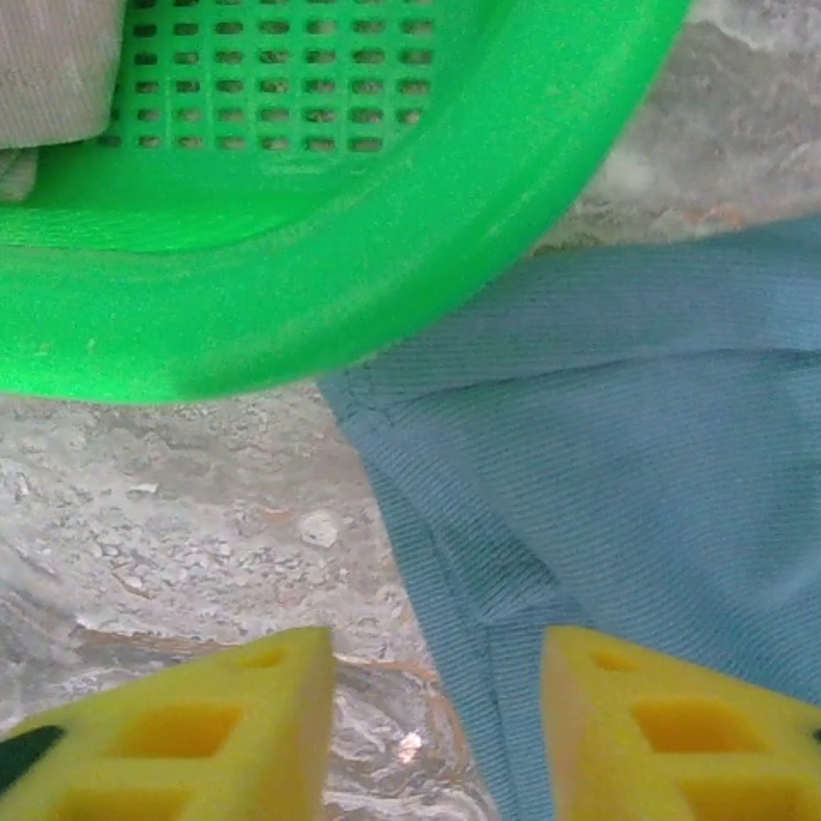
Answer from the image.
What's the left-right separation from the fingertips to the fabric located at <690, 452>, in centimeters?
6.0 centimeters right
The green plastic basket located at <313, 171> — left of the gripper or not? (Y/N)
Y
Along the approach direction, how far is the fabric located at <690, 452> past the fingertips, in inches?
2.8 inches
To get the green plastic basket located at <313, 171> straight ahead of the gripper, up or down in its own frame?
up
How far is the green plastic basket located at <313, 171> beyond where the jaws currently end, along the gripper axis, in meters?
0.104 meters
